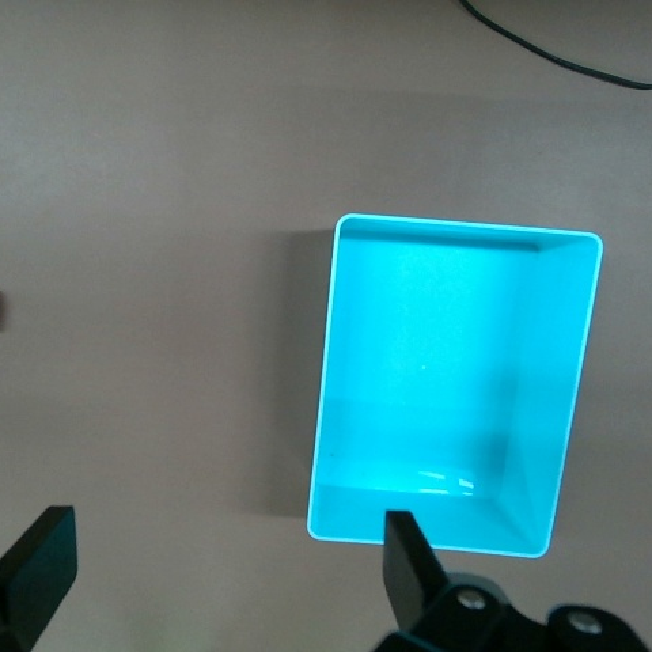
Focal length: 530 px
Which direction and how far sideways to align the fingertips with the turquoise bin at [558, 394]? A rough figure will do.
Right: 29 cm
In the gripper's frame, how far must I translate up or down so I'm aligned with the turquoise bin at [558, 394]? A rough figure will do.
Down: 4 cm
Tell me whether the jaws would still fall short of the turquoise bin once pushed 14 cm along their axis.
Yes
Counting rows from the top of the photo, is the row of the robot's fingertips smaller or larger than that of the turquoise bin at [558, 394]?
Larger
